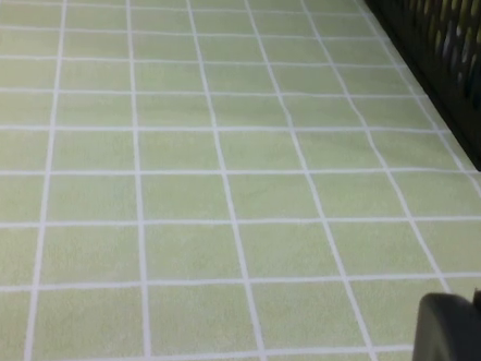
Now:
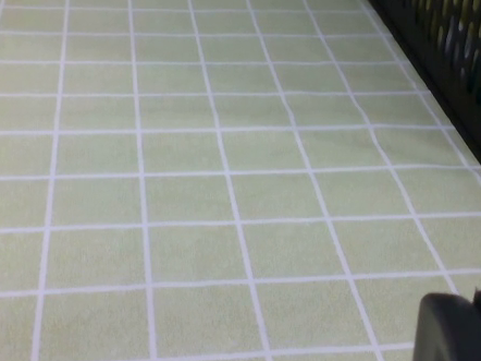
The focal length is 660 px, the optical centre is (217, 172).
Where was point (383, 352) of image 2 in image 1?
[378, 354]
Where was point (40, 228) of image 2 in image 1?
[35, 223]
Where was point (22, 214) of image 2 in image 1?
[17, 209]
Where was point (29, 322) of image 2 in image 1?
[23, 317]
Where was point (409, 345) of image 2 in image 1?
[404, 347]
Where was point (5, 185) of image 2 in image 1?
[1, 180]
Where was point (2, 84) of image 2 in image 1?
out of view
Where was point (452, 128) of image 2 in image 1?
[448, 132]
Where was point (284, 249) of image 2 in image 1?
[280, 249]
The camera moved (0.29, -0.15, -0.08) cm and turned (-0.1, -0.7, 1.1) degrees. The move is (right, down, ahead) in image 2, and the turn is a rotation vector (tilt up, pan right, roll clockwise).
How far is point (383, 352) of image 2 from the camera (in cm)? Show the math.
Match in image 1: (378, 354)
Lens distortion: small
Without the rotation = (378, 354) rotated by (0.1, 0.7, -1.1) degrees = (390, 350)
Shift in x = 390 - 383 = 7 px, too small to triangulate
Estimated depth: about 29.9 cm
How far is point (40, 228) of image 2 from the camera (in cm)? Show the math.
Match in image 1: (35, 223)
Lens distortion: small
Without the rotation = (35, 223) rotated by (0.1, 0.7, -1.1) degrees = (45, 225)
Shift in x = 45 - 40 = 5 px, too small to triangulate
Estimated depth: about 34.0 cm
